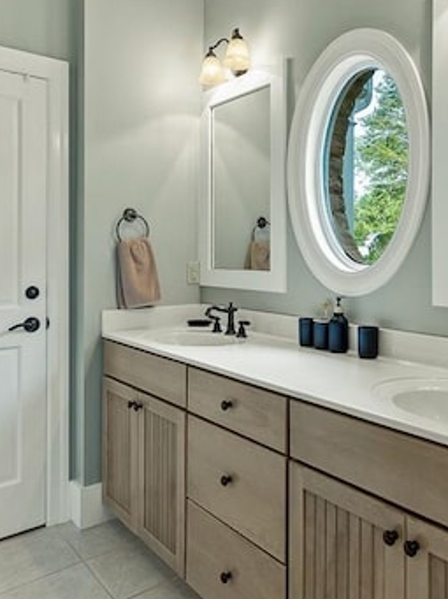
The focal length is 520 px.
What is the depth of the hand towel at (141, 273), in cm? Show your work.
Edges: (133, 238), (141, 308)
True size ≈ 33.8 cm
Size in pixels = √((141 − 133)² + (308 − 238)²) = 70 px
Distance from the camera = focal length × true size ÷ size in pixels = 520 × 33.8 ÷ 70 = 251.1 cm
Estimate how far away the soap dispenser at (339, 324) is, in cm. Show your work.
Edges: (338, 296), (338, 353)
True size ≈ 21.4 cm
Size in pixels = 353 − 296 = 57 px
Distance from the camera = focal length × true size ÷ size in pixels = 520 × 21.4 ÷ 57 = 195.2 cm
